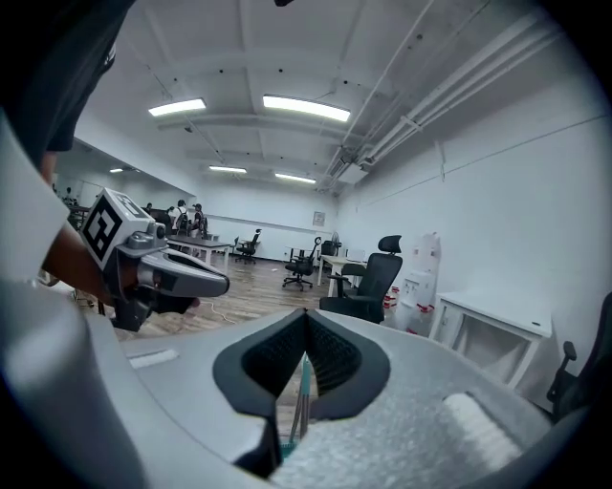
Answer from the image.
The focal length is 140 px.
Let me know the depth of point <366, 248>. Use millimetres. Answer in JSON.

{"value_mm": 3129}

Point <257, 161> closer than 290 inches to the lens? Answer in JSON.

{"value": true}

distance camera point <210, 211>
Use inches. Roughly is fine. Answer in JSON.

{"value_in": 199}

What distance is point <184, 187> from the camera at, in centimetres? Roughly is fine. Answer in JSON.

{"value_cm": 394}

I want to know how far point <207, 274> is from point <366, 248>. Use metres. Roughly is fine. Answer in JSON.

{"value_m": 3.34}

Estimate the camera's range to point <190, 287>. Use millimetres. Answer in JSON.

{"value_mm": 129}

